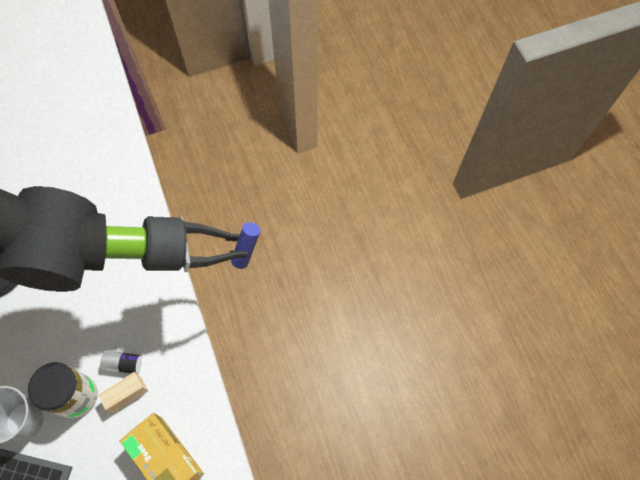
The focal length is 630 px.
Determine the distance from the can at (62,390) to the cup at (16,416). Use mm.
157
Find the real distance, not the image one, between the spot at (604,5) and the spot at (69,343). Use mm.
2447
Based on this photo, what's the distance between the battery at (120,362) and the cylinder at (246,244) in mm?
319
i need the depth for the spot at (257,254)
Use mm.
2157
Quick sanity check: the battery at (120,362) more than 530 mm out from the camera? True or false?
True
